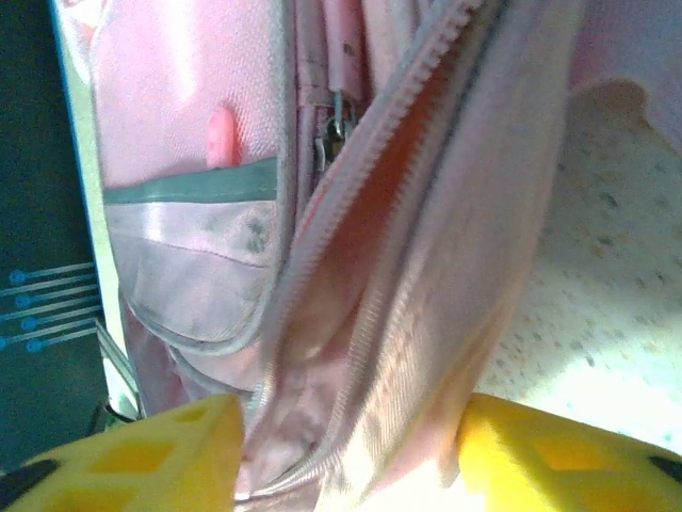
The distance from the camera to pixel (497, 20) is 0.07 m.
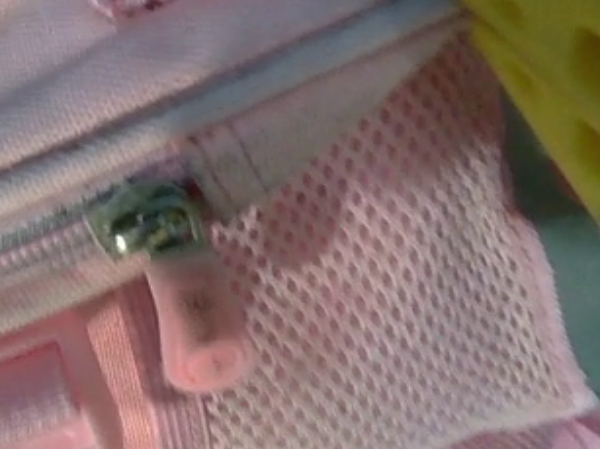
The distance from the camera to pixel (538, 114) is 0.10 m.
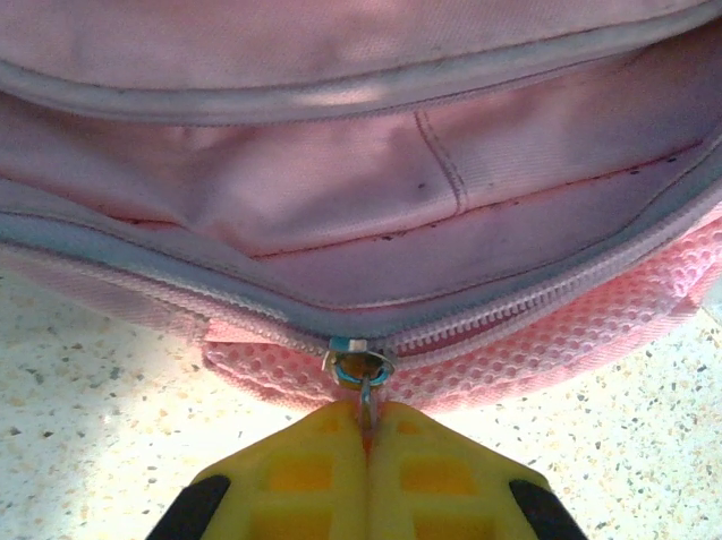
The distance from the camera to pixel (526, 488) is 0.06 m.
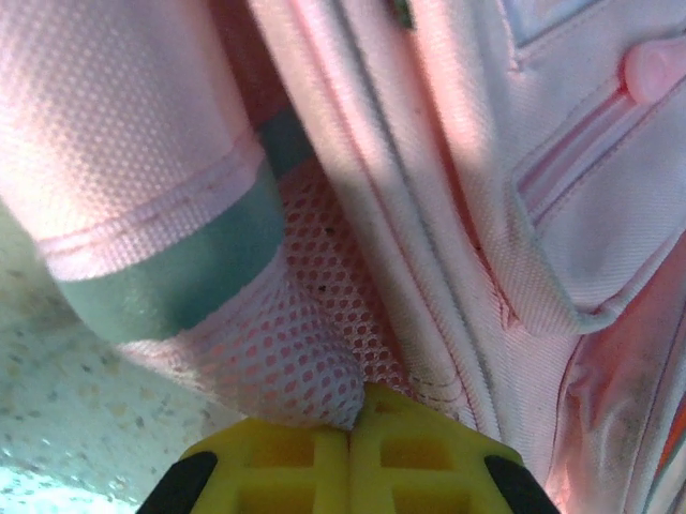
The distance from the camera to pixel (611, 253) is 0.09 m.
